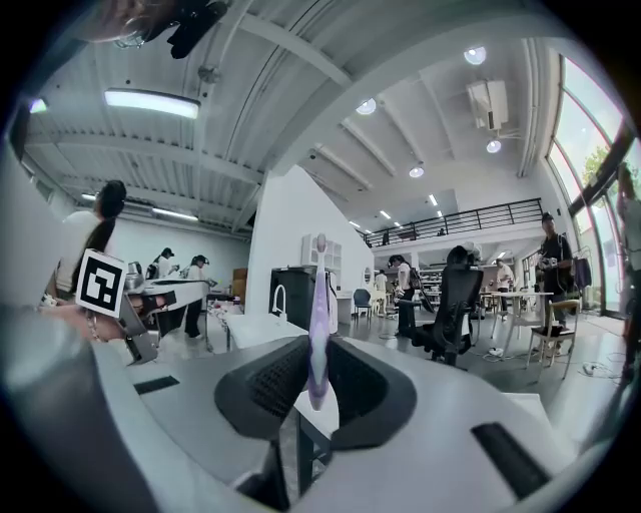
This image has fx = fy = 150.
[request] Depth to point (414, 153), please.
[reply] 476.9 cm
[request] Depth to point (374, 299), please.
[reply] 433.8 cm
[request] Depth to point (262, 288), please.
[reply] 170.4 cm
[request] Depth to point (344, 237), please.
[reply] 402.9 cm
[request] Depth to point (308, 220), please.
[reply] 326.3 cm
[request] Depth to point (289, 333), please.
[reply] 103.0 cm
